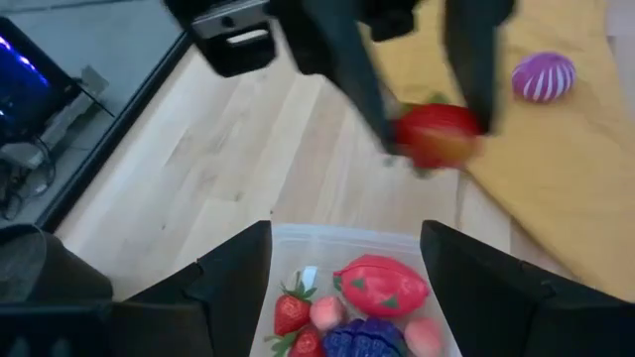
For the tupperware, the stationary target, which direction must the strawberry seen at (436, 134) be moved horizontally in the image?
left
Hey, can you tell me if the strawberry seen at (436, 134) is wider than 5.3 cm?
No.
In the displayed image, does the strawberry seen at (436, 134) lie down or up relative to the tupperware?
up
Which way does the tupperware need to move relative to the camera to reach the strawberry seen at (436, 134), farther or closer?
closer
